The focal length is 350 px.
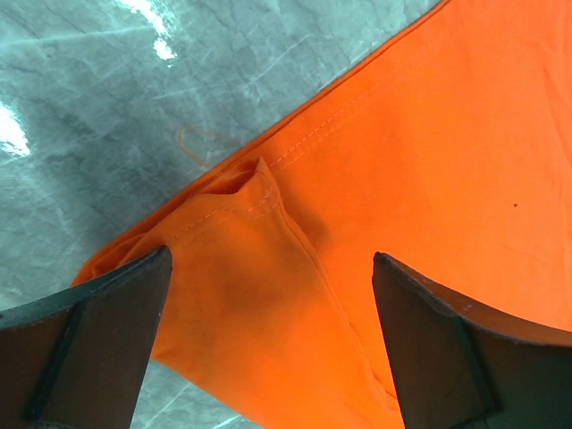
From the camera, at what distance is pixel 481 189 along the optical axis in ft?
0.783

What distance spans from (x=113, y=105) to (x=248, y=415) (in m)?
0.207

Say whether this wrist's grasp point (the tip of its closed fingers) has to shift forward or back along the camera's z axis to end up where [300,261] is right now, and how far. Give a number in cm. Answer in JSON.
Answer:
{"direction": "forward", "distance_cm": 4.6}

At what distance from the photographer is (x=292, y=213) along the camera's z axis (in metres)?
0.182

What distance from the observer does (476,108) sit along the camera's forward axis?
206 millimetres

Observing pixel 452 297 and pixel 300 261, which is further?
pixel 300 261

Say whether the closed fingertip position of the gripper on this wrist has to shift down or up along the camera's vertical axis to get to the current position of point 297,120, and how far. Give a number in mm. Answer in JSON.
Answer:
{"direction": "up", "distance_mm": 62}

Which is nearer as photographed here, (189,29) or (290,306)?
(189,29)

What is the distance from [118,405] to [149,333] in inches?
1.07

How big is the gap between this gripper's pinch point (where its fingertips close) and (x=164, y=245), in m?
0.047

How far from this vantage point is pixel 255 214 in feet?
0.556

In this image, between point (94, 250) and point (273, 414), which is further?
point (273, 414)

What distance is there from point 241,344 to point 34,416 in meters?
0.136

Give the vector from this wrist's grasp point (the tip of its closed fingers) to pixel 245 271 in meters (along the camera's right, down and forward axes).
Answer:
(-0.015, 0.011, 0.034)

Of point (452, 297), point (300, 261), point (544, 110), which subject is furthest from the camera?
point (544, 110)

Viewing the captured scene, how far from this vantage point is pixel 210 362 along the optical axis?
0.654 feet

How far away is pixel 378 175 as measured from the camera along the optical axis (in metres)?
0.196

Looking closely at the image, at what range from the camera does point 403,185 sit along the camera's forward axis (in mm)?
207

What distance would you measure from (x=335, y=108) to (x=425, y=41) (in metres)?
0.059

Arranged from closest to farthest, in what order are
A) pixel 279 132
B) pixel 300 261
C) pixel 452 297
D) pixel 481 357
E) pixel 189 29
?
pixel 481 357 < pixel 452 297 < pixel 189 29 < pixel 279 132 < pixel 300 261

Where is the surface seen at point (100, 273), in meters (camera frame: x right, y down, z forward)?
(-0.080, 0.025, 0.151)

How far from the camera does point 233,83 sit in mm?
145

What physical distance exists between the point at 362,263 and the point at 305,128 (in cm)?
9.7

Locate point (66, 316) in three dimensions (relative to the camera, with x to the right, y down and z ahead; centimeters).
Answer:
(-5.0, 2.3, 8.0)

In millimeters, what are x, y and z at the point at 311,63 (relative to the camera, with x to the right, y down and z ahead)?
(12, -68, 155)

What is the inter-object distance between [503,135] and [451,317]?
0.195 meters

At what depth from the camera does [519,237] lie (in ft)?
0.932
